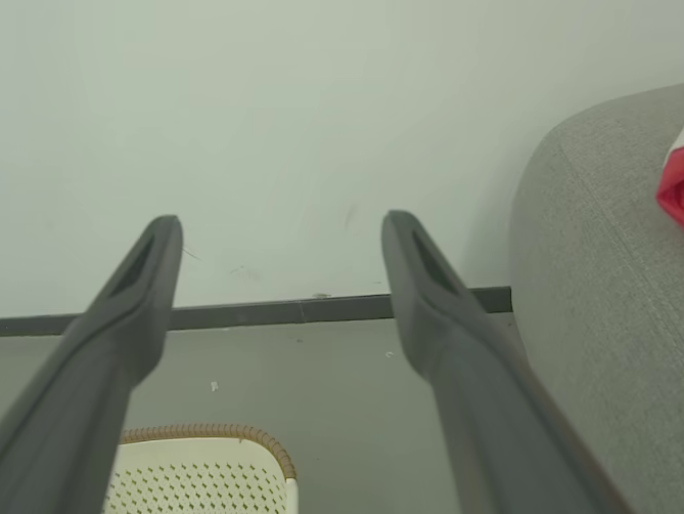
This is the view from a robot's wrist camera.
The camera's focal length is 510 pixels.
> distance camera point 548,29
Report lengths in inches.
Estimated at 19.2 in.
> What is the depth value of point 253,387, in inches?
I'd say 27.8 in.
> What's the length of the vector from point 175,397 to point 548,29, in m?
I get 0.638 m.
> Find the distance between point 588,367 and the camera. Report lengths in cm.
35.6 cm.
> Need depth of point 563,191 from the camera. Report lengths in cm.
Maybe 42.2 cm.
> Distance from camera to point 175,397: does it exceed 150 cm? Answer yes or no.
No
